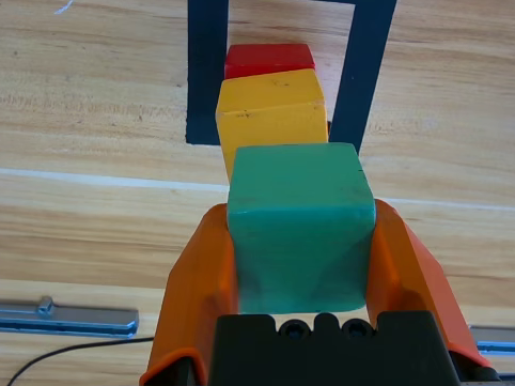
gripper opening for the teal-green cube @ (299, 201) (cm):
4.0
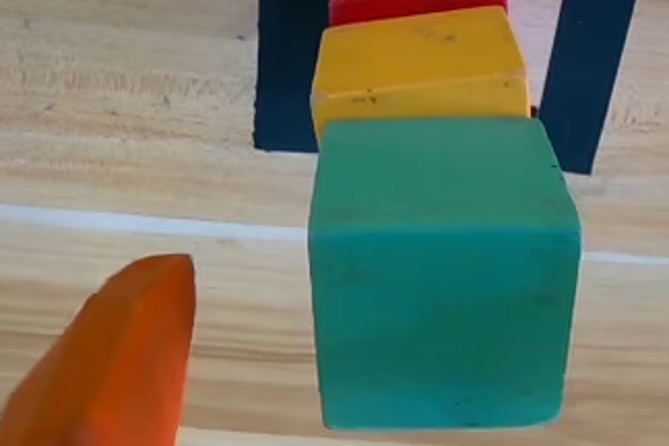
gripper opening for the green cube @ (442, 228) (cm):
3.9
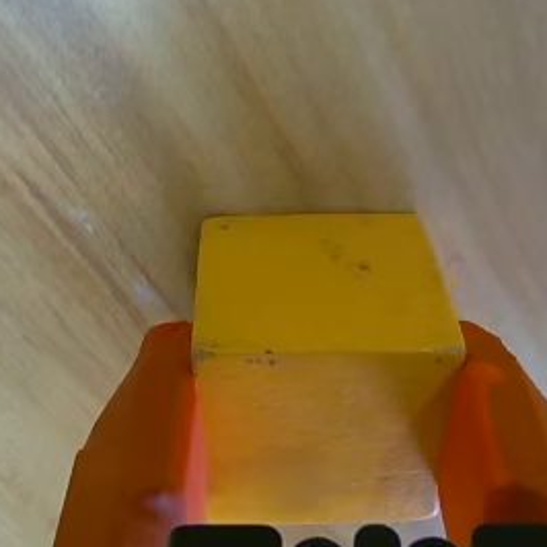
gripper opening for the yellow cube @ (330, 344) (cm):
3.9
